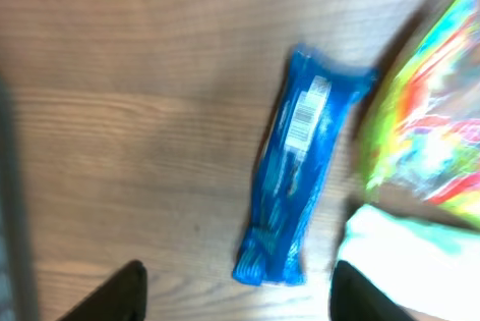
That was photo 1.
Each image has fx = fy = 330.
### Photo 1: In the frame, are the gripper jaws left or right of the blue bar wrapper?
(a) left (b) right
a

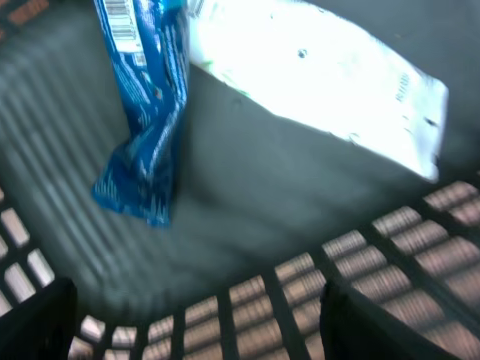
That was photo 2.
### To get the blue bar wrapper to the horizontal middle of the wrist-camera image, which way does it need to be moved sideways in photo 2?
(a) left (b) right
b

